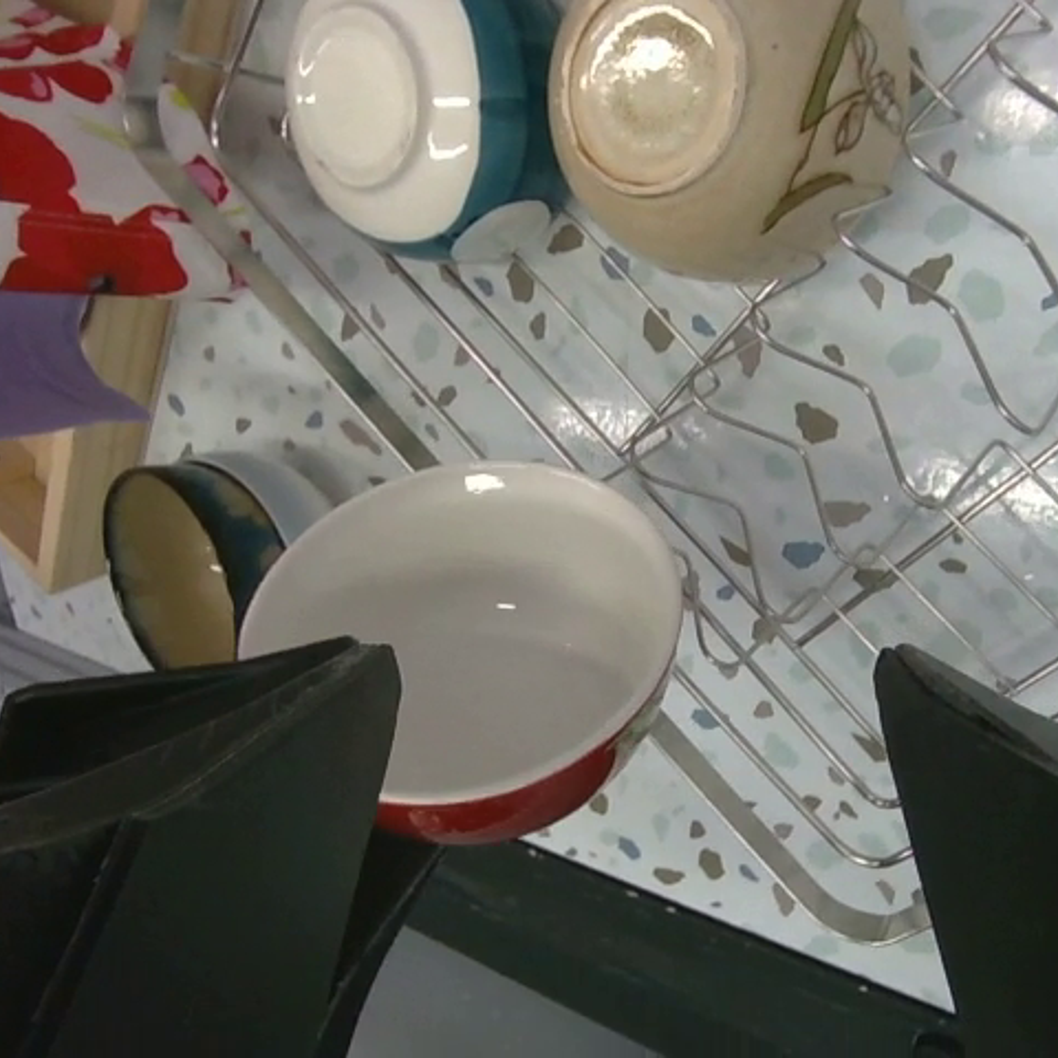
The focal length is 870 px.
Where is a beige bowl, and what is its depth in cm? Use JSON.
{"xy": [719, 126], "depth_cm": 23.7}
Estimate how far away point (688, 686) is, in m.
0.419
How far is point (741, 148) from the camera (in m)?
0.238
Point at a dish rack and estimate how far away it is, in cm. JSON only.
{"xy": [1008, 441], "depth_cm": 31.7}
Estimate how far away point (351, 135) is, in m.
0.297
